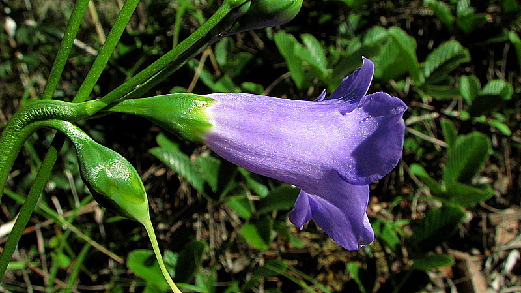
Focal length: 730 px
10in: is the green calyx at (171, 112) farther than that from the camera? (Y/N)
N
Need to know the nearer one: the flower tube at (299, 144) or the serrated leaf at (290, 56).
the flower tube
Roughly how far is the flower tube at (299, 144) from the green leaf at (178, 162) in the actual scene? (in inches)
2.9in
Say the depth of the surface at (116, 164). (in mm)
115mm
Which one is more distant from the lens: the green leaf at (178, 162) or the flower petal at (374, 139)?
the green leaf
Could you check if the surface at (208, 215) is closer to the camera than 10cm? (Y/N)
N
